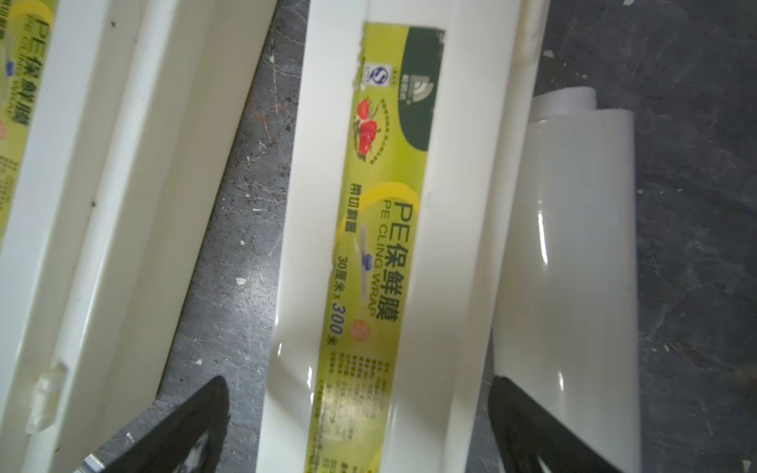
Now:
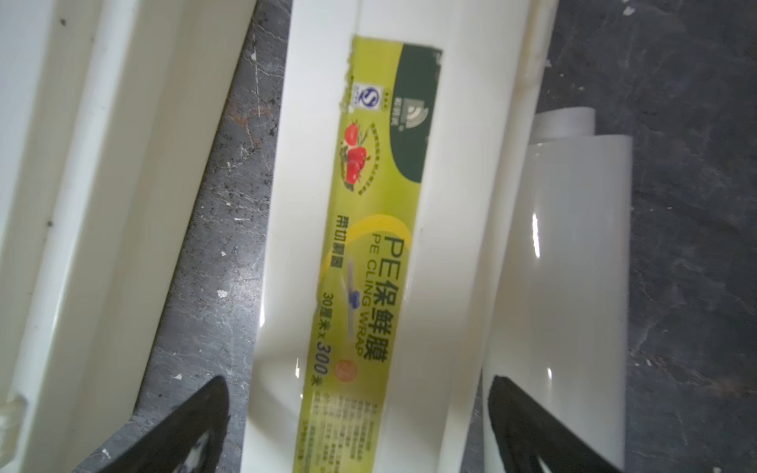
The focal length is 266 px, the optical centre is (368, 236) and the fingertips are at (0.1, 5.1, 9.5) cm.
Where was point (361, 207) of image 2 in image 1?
[373, 175]
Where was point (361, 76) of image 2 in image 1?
[372, 57]
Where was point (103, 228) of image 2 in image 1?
[138, 210]
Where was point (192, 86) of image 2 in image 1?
[218, 84]
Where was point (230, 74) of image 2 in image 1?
[250, 75]
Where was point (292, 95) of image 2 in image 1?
[309, 84]
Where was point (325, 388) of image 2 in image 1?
[340, 348]
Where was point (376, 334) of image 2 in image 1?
[388, 295]
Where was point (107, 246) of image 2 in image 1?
[141, 228]
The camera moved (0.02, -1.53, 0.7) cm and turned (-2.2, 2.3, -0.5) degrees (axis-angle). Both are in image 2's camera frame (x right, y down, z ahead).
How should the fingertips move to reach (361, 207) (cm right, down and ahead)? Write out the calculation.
In image 1: (373, 175)
Lens distortion: small
With the camera's turn undone = (373, 175) rotated by (2.2, -2.3, 0.5) degrees = (363, 164)
Disparity in y = 164 - 207 = -43 px
Pixels from centre = 164 - 236 = -72 px
Depth = (focal length * move down - pixels from centre * move ahead) / disparity = (266 * (-1.53) - (-72) * 0.7) / (-43) = (-406.98 - (-50.4)) / (-43) = -356.58 / (-43) = 8.3 cm
Right of the camera = (x - centre x) * depth / focal length = (361 - 368) * 8.3 / 266 = -0.2 cm
Down from the camera = (y - centre y) * depth / focal length = (207 - 236) * 8.3 / 266 = -0.9 cm
Offset = (right, down, depth) - fingertips = (-0.2, -0.9, 8.3) - (0.1, 5.1, 9.5) = (-0.3, -6.0, -1.2) cm
Between the fingers? no
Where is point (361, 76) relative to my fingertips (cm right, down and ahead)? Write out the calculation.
In image 1: (372, 57)
Lens distortion: small, but non-square pixels can throw off triangulation
Estimated depth ~ 8.5 cm
Right of the camera ~ -0.2 cm
Down from the camera ~ -4.8 cm
Offset = (right, down, depth) - fingertips = (-0.2, -4.8, 8.5) - (0.1, 5.1, 9.5) = (-0.3, -9.9, -1.0) cm
Between the fingers? no
